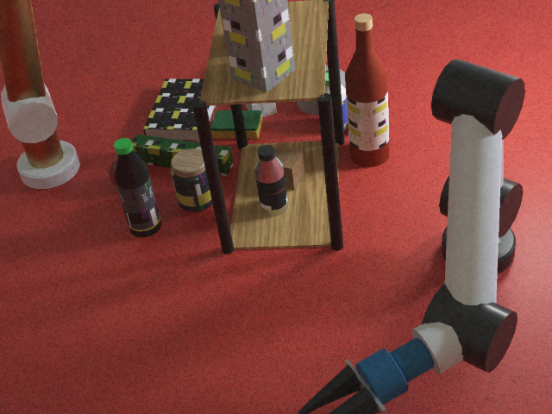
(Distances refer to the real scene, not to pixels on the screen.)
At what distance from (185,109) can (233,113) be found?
16.8cm

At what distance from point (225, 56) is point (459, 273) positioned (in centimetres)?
53.1

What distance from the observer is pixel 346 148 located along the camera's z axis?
1783 millimetres

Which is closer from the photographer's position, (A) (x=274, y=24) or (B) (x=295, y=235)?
(A) (x=274, y=24)

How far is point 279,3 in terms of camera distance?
4.405ft

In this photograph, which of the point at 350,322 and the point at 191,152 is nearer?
the point at 350,322

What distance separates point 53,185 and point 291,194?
1.549ft

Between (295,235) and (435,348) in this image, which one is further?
(295,235)

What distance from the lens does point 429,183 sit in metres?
1.683

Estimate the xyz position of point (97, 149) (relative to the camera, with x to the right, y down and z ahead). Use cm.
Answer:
(-36.6, -11.7, 186.7)

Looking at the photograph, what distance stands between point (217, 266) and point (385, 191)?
0.344 metres

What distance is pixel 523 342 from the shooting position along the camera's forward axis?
1.392 m

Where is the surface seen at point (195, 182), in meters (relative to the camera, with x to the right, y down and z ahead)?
(-0.145, -0.044, 1.639)

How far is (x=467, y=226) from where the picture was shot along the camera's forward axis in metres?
1.248

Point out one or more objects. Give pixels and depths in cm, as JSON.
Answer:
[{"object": "bottle", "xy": [135, 191], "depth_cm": 158.4}, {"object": "sponge", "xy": [227, 127], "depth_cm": 183.1}]

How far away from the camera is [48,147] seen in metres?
1.758

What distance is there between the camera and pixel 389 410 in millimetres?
1328

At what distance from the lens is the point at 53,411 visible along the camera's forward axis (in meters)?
1.390
